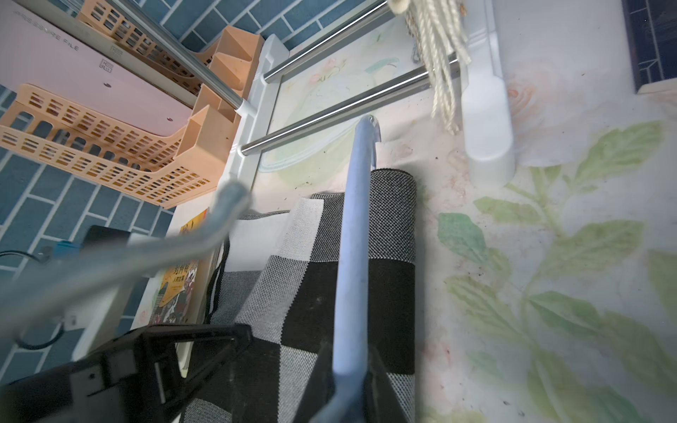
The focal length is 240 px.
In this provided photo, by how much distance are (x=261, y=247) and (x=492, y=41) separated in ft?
1.060

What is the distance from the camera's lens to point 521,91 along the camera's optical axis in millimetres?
219

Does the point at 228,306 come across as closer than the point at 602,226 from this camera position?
No

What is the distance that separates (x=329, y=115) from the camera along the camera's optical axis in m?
0.310

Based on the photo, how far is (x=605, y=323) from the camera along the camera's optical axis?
0.141 m

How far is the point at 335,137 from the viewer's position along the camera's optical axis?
13.44 inches

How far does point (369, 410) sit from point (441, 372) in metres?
0.144

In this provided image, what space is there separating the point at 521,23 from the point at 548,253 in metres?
0.227

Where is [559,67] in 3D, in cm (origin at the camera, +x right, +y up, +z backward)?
(19.1, 12.5, -20.8)

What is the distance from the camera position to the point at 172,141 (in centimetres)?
49.4

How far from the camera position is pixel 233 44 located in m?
0.524

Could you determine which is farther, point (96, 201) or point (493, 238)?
point (96, 201)

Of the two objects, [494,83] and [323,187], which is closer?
[494,83]

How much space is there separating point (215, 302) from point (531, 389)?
347 millimetres

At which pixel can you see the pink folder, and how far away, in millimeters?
(92, 69), 349 millimeters

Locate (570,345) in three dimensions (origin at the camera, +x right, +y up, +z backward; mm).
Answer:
(141, -72, -146)

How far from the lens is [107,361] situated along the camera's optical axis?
6.00 inches

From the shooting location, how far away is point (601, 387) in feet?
0.439
